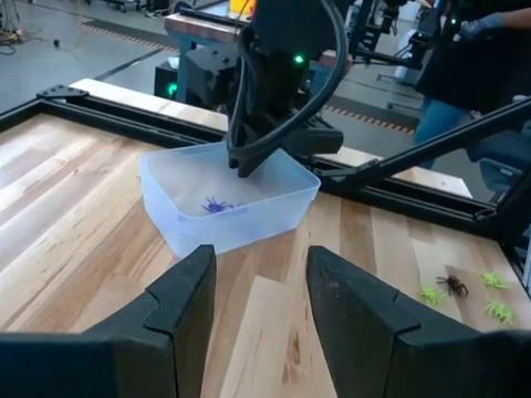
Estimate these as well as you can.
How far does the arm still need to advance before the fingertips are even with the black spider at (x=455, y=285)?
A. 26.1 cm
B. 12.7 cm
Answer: A
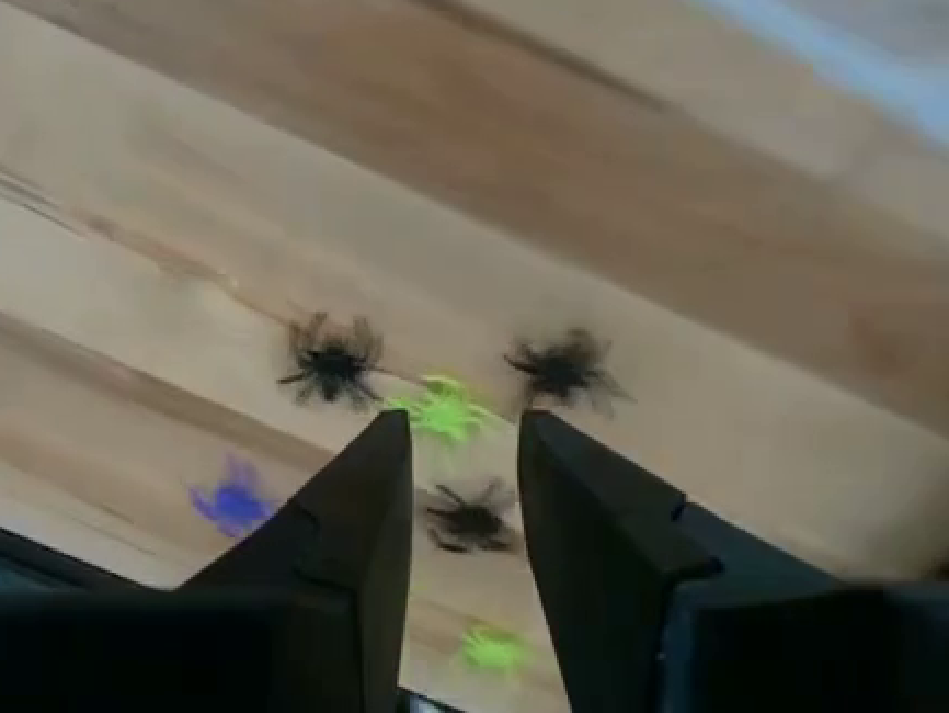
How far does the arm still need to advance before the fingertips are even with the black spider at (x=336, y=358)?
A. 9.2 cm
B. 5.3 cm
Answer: A
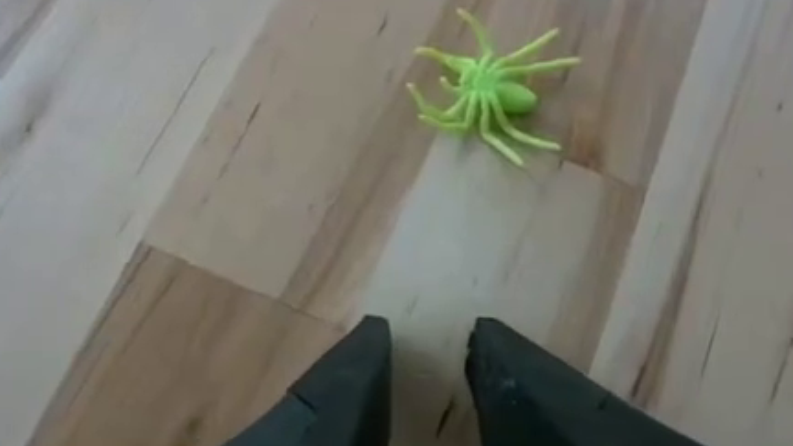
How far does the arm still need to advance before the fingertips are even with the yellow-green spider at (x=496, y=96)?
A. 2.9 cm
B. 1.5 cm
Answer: A
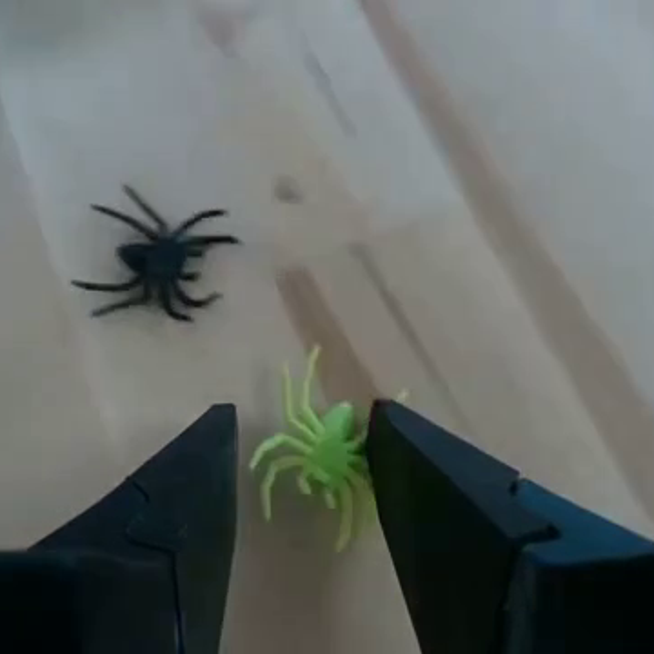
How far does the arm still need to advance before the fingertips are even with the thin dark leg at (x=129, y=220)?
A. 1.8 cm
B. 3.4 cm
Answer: B
